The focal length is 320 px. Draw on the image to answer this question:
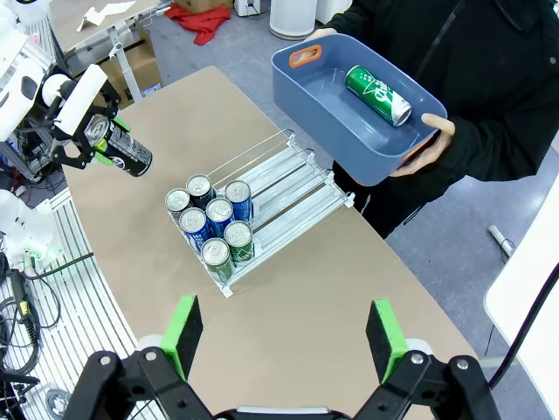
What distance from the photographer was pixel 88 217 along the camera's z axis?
72.6 centimetres

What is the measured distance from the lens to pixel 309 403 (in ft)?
1.856

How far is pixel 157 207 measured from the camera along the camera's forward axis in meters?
0.744

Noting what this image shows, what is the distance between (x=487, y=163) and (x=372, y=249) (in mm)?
331

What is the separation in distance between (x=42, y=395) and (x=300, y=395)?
751mm

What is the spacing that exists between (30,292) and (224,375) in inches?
27.09

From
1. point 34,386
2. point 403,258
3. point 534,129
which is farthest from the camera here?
point 403,258

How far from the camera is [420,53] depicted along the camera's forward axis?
0.537m

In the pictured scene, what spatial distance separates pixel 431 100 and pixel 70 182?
922 mm

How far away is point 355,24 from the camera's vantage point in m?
0.622

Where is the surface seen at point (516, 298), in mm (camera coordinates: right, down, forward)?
(656, 220, 667)

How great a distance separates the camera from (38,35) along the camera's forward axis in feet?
4.374

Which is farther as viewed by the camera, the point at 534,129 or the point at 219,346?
the point at 219,346

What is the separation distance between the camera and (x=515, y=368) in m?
1.369

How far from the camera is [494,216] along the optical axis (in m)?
1.824

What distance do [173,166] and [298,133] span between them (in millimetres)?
1341

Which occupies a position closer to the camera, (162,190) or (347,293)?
(347,293)

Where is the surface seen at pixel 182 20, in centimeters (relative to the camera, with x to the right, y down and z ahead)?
(-88.3, -183.7, 242.6)

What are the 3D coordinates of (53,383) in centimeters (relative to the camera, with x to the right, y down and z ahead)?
(-64.4, 47.3, 64.5)

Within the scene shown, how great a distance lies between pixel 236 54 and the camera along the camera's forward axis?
90.13 inches

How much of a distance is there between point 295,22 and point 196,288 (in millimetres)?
2376

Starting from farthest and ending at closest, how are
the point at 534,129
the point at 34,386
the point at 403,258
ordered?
the point at 403,258 > the point at 34,386 > the point at 534,129

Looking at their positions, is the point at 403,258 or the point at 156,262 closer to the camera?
the point at 156,262
